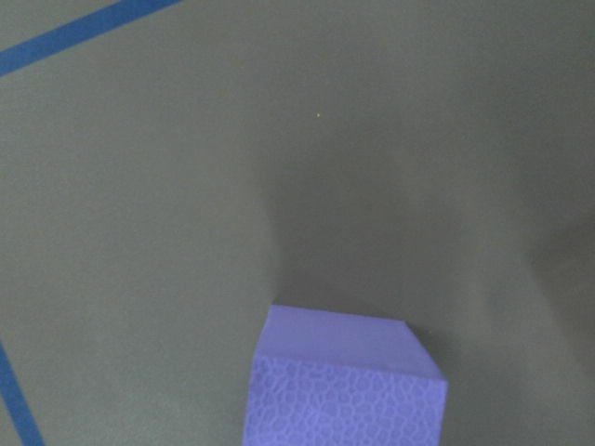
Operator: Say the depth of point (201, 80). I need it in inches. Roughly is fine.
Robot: 8 in.
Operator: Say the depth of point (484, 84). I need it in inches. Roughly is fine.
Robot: 7 in.
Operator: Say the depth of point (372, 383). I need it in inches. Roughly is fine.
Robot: 5 in.
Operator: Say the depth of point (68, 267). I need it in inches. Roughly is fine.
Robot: 8 in.
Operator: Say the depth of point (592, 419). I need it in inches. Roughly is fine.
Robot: 8 in.
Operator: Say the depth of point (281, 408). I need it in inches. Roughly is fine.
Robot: 5 in.
